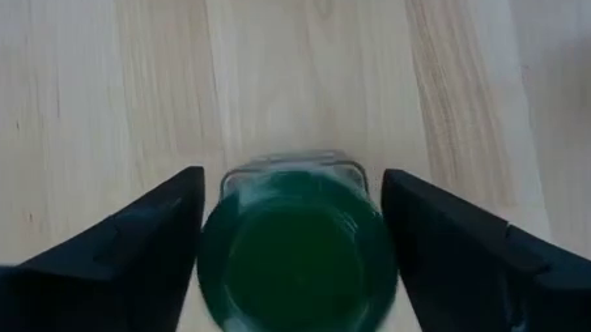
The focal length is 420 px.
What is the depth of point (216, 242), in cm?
8.2
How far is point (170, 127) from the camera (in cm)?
21.0
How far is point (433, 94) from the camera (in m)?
0.196
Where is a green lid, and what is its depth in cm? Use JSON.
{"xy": [296, 258], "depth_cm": 7.7}
